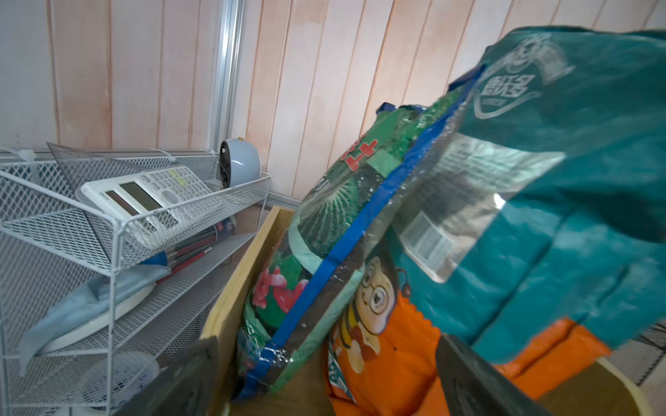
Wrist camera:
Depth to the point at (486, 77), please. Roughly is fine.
It's roughly 17 centimetres from the lens.
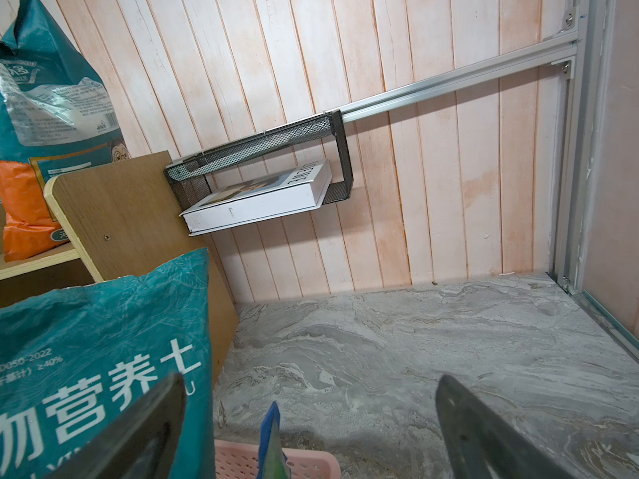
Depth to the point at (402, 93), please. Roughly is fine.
It's roughly 47 centimetres from the lens.
